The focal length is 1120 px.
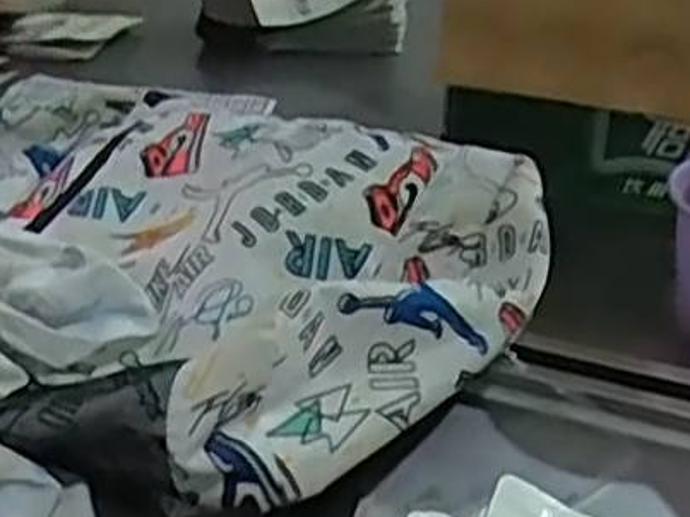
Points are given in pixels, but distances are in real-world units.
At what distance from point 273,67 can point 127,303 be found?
70.6cm

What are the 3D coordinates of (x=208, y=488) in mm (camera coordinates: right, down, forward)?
(-68, 115, 554)

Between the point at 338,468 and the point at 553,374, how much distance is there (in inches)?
7.11

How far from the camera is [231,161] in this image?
747mm

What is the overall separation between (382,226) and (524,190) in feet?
0.290

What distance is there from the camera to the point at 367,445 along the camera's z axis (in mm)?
573

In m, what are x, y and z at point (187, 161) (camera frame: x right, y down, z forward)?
(-0.108, -0.066, 0.766)

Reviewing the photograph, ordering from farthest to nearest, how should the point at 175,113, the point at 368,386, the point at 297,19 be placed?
the point at 297,19 → the point at 175,113 → the point at 368,386

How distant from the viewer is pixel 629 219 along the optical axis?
0.894 metres

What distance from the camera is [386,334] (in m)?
0.594

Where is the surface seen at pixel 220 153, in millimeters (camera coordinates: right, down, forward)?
(-85, -71, 759)

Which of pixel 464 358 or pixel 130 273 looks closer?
pixel 464 358

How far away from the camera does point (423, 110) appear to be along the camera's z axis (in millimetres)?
1199

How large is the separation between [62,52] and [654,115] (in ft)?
2.285

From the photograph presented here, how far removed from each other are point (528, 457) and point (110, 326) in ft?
0.853

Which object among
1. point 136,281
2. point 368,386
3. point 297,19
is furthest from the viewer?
point 297,19

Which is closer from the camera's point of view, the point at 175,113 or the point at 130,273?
the point at 130,273

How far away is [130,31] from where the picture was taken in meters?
1.296

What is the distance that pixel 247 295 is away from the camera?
2.162 feet

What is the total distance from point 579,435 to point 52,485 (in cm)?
29.7

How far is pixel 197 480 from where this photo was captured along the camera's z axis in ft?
1.787

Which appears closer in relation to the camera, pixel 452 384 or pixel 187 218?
pixel 452 384

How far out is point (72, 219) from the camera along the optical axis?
74.7 centimetres
